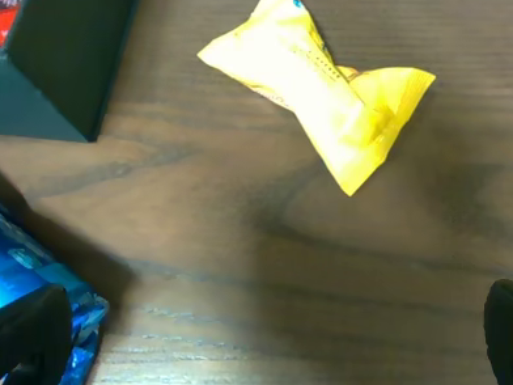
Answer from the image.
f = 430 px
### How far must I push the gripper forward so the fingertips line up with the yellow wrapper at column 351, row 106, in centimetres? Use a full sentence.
The forward offset of the yellow wrapper at column 351, row 106 from the gripper's fingertips along the gripper's pointing direction is 10.7 centimetres.

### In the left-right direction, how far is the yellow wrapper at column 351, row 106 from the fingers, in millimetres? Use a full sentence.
The left/right displacement of the yellow wrapper at column 351, row 106 relative to the tool tip is 34 millimetres right.

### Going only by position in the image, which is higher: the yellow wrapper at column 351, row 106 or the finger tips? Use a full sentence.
In the image, the yellow wrapper at column 351, row 106 appears higher than the finger tips.

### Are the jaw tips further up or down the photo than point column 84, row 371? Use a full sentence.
The jaw tips are further up in the photo.

